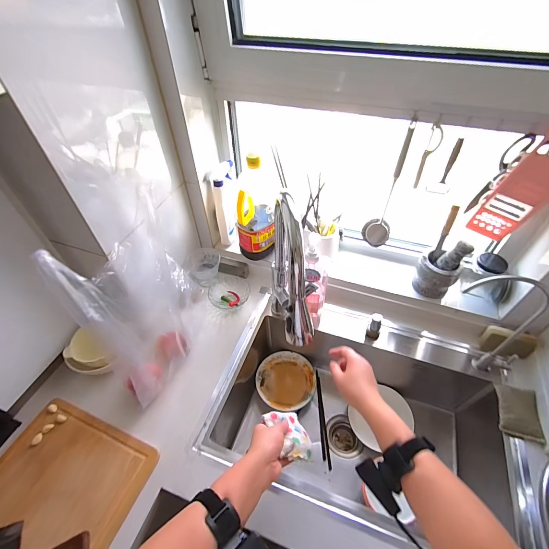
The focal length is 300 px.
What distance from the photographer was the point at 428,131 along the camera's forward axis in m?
0.641

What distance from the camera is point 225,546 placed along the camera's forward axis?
376 millimetres

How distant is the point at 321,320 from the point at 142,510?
0.597 metres

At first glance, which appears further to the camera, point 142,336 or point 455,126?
point 142,336

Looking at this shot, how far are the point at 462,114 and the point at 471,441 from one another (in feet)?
2.506

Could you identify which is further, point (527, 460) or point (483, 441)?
point (483, 441)

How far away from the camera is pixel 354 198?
2.657 ft

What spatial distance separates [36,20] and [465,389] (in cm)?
135.2

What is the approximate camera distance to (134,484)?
0.586m

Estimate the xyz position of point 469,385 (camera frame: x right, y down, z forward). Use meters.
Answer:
(0.584, 0.331, 0.898)

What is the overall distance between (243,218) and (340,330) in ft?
1.405

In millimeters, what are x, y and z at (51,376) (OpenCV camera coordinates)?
(-548, 251, 738)

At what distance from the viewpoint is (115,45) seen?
723 mm

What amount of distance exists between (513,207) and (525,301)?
224 mm

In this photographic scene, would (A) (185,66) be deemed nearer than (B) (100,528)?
No

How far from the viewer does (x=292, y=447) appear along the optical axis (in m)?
0.516

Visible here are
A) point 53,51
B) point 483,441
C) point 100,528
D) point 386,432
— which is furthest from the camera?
point 483,441

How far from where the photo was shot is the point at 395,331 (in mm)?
1017

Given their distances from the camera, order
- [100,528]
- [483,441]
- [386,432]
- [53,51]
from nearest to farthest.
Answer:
1. [386,432]
2. [100,528]
3. [53,51]
4. [483,441]

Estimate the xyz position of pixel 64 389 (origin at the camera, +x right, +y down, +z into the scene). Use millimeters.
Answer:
(-522, 286, 745)

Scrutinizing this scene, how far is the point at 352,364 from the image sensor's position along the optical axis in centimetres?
52.2

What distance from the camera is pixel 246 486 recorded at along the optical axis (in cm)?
41.5

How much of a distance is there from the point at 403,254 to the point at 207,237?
1.945 ft
